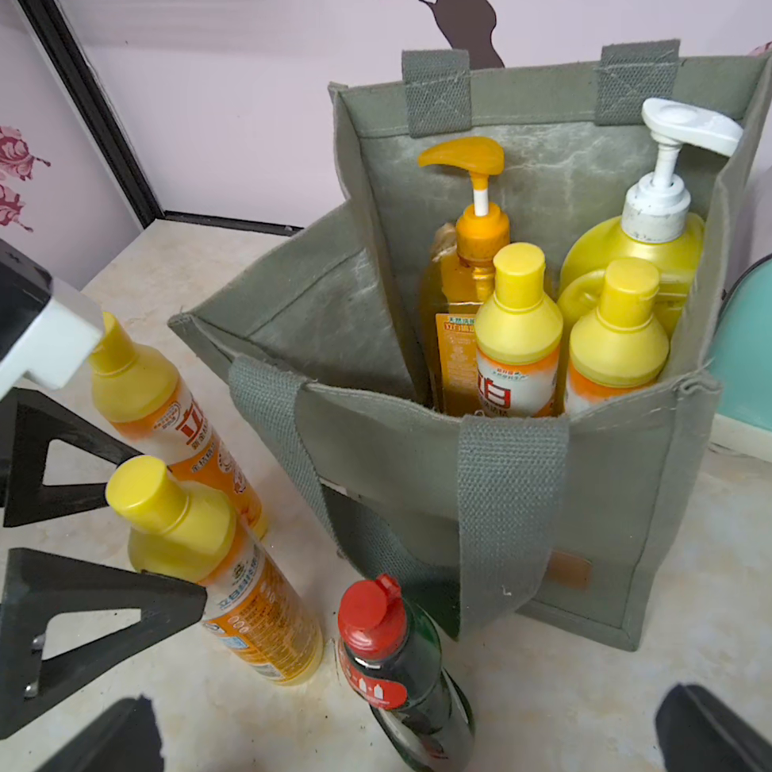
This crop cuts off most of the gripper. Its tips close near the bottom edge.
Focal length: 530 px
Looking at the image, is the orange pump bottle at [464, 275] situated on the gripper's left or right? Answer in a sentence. The lateral correction needed for the orange pump bottle at [464, 275] is to the right.
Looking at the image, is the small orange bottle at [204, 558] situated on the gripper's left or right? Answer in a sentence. The lateral correction needed for the small orange bottle at [204, 558] is to the left.
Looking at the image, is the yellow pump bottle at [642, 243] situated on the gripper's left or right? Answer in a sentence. The lateral correction needed for the yellow pump bottle at [642, 243] is to the right.
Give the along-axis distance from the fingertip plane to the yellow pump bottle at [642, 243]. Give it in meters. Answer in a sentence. To be level with the yellow pump bottle at [642, 243], the gripper must still advance 0.271 meters.
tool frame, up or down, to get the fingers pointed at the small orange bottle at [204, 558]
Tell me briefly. Move down.
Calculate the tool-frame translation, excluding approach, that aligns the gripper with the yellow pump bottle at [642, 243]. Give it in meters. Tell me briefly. It's 0.137 meters right and 0.034 meters up.
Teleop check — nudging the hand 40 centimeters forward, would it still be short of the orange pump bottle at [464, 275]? No.
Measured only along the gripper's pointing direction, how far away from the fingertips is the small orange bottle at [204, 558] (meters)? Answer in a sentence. In the gripper's forward direction, the gap from the tips to the small orange bottle at [204, 558] measures 0.146 meters.
